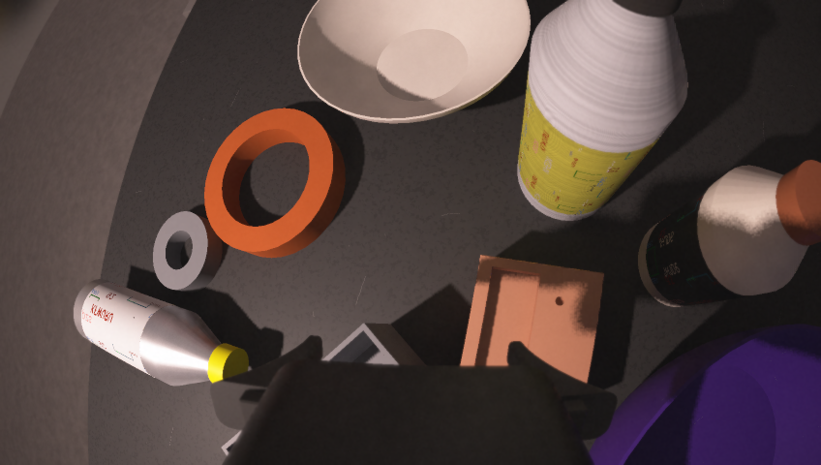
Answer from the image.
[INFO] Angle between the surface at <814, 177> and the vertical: 90°
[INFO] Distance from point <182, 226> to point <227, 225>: 0.05 m
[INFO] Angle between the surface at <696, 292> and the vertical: 0°
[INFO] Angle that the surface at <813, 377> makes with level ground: 78°
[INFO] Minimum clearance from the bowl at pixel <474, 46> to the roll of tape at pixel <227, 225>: 0.02 m
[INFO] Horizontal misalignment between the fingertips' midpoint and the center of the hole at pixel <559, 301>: 0.07 m
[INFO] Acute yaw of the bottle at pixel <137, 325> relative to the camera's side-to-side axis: 10°
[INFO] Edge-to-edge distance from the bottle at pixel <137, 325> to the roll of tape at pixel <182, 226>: 0.01 m
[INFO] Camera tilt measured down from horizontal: 72°
